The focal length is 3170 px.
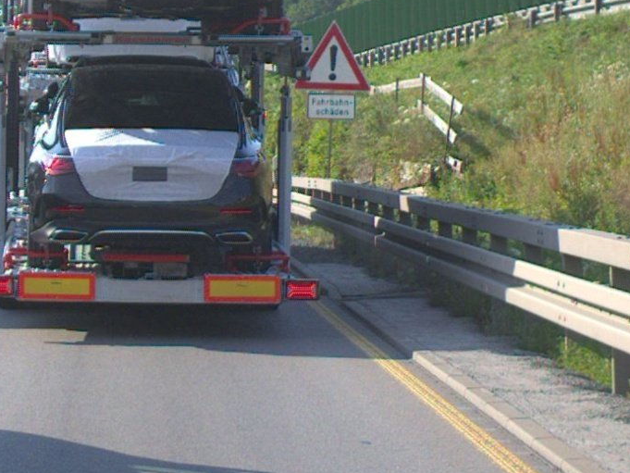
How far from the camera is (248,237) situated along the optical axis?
2294cm

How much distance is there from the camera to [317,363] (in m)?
21.1

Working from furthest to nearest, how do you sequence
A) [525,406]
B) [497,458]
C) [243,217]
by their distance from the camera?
[243,217] > [525,406] > [497,458]

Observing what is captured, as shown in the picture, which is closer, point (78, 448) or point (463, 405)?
point (78, 448)

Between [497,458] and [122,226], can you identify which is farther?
[122,226]

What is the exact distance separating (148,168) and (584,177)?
17336 mm

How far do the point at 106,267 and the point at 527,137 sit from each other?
25.3m

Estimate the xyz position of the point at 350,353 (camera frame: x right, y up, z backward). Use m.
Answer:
(0.25, -0.82, -22.56)

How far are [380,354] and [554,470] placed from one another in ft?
24.4

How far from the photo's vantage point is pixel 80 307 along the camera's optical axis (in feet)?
75.7

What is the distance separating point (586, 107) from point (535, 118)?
93 centimetres

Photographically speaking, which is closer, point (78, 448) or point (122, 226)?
point (78, 448)

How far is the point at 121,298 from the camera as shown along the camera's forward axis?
23.1 metres

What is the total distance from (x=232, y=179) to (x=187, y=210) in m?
1.85

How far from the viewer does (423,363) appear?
21087mm

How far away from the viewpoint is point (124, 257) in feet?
79.6

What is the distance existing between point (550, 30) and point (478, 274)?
131 feet

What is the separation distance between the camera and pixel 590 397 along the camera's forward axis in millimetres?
18003

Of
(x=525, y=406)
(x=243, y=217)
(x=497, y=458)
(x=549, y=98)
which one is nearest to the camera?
(x=497, y=458)

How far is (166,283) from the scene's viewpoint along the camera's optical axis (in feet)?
81.9

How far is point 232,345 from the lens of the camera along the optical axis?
23.0 metres

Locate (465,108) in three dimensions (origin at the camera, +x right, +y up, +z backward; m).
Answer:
(2.57, 2.17, -54.29)

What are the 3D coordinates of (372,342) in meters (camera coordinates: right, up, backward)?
(0.42, -0.78, -23.37)
